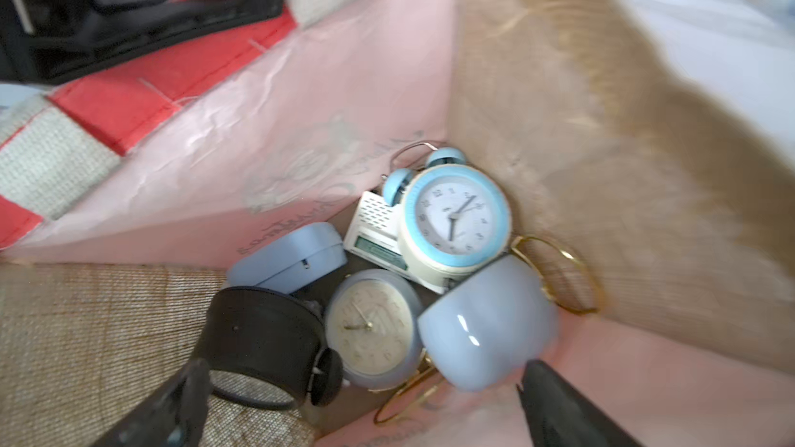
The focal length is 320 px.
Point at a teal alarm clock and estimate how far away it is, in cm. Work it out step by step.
Location: (452, 211)
Edge pixels: (396, 229), (496, 184)
Apparent size = sqrt((496 - 396)^2 + (229 - 184)^2) = 110 px
Real size: about 7.9 cm
Depth = focal length * real size / apparent size = 320 * 7.9 / 110 = 23.0 cm
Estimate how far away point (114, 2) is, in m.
0.106
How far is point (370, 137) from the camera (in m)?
0.232
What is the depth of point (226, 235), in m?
0.242
